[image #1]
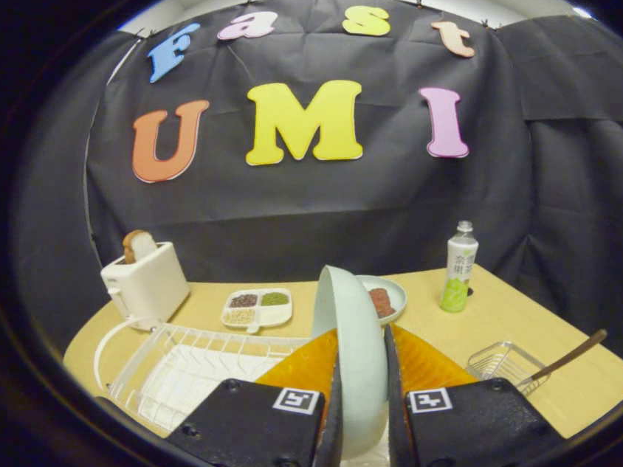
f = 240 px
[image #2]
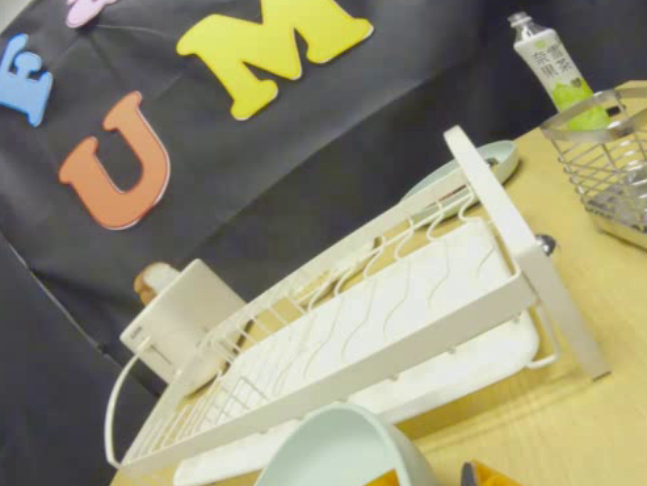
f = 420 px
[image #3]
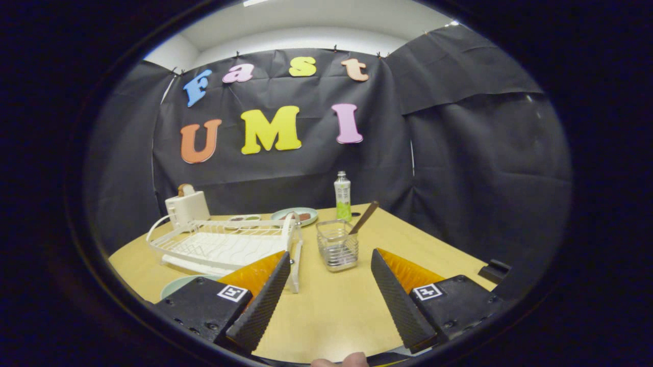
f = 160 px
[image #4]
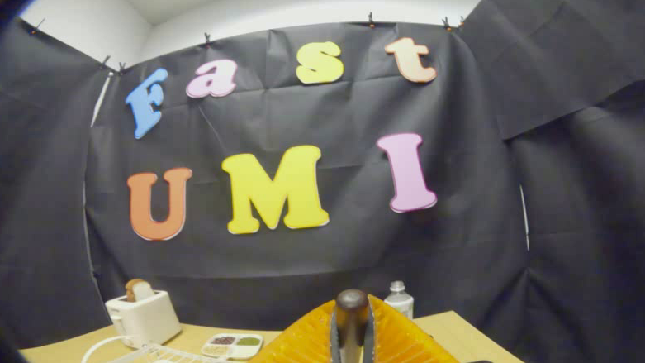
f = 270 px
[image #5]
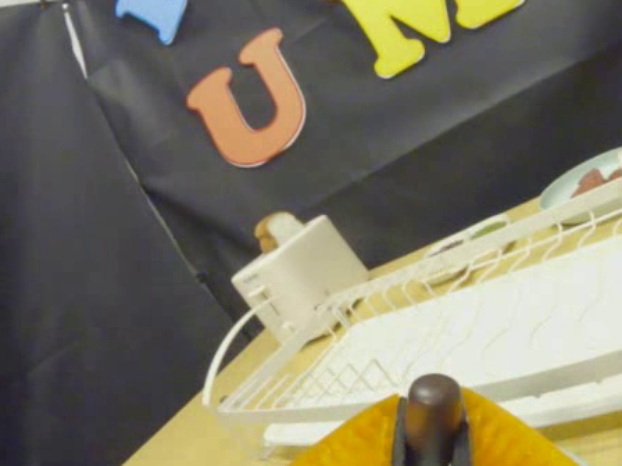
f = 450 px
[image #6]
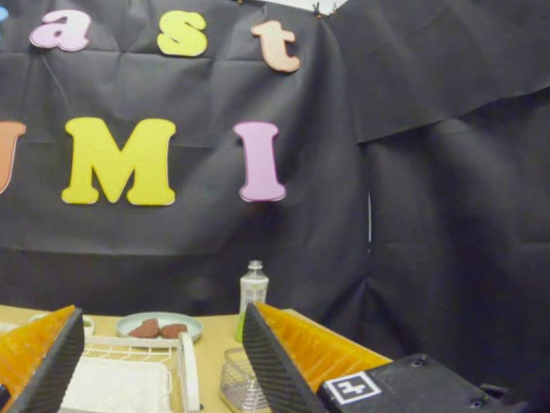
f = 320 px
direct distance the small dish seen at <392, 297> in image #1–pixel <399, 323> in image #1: 10.2 centimeters.
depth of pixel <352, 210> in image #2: 87.9 centimeters.
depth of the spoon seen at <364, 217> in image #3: 30.2 centimeters.
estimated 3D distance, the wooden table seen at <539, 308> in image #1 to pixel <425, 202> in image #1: 50.8 centimeters.
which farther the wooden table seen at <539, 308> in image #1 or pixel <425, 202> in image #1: Pixel <425, 202> in image #1.
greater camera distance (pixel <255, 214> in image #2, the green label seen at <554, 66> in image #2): Pixel <255, 214> in image #2.
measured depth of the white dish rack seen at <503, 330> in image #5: 38.7 centimeters.
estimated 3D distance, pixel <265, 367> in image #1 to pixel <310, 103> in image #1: 76.0 centimeters.
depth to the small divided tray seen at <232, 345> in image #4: 56.6 centimeters.
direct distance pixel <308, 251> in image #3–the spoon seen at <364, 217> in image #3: 21.4 centimeters.
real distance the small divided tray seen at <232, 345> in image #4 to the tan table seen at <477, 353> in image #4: 62.2 centimeters.
